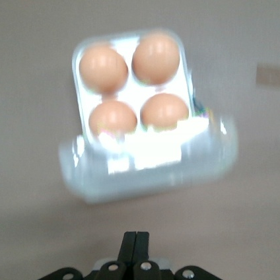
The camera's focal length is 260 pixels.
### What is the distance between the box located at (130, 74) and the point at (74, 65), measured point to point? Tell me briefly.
My estimate is 3 inches.

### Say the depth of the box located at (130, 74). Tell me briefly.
I'd say 9 inches.

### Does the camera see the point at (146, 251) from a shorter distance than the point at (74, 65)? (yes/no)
yes

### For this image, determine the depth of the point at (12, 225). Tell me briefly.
Depth: 10 inches.

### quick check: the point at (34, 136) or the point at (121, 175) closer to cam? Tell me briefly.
The point at (121, 175) is the nearer one.

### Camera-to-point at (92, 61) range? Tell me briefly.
Its depth is about 9 inches.

